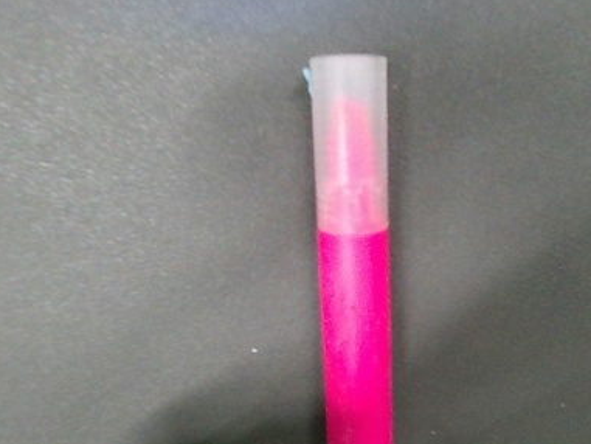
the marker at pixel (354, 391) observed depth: 5 inches.
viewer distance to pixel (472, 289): 5 inches.
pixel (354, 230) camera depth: 5 inches.
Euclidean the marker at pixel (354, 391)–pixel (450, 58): 3 inches.
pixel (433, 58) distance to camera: 5 inches.
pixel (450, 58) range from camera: 5 inches.
